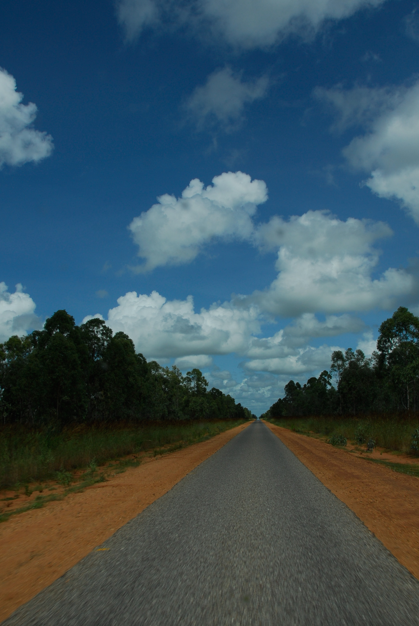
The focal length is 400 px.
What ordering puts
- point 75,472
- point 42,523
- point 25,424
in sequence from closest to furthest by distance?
point 42,523 → point 75,472 → point 25,424

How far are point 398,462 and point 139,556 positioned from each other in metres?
11.6

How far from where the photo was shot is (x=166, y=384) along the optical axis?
64.7 metres

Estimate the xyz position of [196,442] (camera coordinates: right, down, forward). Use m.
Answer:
(-0.86, 8.82, 26.61)

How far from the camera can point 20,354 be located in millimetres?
57390

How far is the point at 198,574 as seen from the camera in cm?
370

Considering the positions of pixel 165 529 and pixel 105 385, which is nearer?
pixel 165 529

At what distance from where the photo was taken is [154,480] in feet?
32.4

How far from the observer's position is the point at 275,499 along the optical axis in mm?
7165

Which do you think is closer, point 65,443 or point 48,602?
point 48,602

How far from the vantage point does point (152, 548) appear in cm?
449

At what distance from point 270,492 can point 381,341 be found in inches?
1884

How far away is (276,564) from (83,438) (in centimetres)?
1300

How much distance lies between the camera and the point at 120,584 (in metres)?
3.54

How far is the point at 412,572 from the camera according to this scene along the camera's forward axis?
12.1 ft

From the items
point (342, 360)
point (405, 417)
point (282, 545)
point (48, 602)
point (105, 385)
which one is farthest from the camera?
point (342, 360)

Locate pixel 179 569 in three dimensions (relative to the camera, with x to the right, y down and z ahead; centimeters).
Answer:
(-30, 254, 383)

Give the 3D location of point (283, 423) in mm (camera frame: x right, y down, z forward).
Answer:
(14671, 22261, 78264)

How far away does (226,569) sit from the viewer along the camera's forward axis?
3812 mm

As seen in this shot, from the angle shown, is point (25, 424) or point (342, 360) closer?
point (25, 424)

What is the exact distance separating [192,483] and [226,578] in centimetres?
572

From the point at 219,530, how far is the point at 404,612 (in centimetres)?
269

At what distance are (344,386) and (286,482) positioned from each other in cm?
5818
